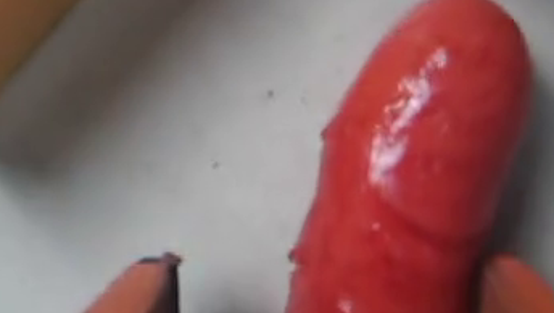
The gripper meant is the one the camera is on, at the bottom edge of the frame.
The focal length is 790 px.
EE-frame delta to the red sausage at <401, 247> - right 1.0 centimeters / up 1.7 centimeters / back 1.0 centimeters
